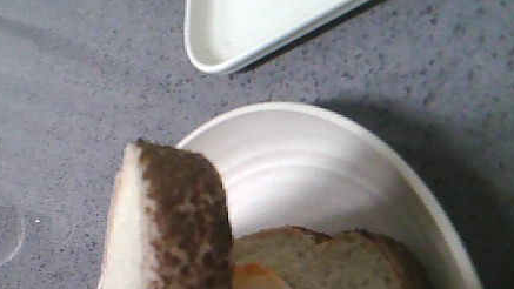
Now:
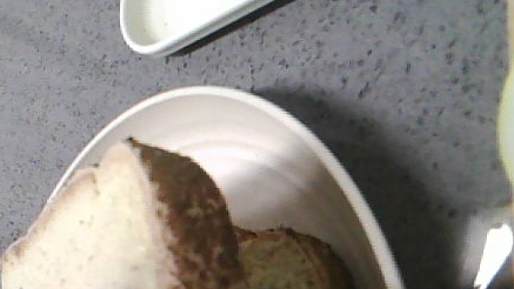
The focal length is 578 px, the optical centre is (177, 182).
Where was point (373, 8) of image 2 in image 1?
[433, 21]
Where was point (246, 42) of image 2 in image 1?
[309, 57]
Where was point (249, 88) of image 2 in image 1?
[314, 100]
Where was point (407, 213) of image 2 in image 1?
[477, 211]
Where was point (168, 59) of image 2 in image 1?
[232, 76]
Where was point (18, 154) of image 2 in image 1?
[89, 170]
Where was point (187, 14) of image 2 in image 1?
[249, 33]
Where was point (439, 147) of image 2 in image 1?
[505, 148]
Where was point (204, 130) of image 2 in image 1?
[274, 142]
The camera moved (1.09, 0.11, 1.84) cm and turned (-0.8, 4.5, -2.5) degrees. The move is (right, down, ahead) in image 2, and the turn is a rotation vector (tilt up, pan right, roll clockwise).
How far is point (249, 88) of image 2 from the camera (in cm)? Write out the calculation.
Match in image 1: (314, 100)
Lens distortion: small
Corrected for the turn = (314, 100) rotated by (0.8, -4.5, 2.5) degrees = (271, 98)
Shift in x = 271 - 249 = 22 px
Pixels from centre = 271 - 177 = 94 px
Depth = (focal length * move right - pixels from centre * move ahead) / shift = (578 * 1.09 - 94 * 1.84) / 22 = (630.02 - 172.96) / 22 = 457.06 / 22 = 20.8 cm
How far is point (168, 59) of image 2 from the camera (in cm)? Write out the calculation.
Match in image 1: (232, 76)
Lens distortion: small
Corrected for the turn = (232, 76) rotated by (0.8, -4.5, 2.5) degrees = (191, 70)
Shift in x = 191 - 168 = 23 px
Pixels from centre = 191 - 177 = 14 px
Depth = (focal length * move right - pixels from centre * move ahead) / shift = (578 * 1.09 - 14 * 1.84) / 23 = (630.02 - 25.76) / 23 = 604.26 / 23 = 26.3 cm
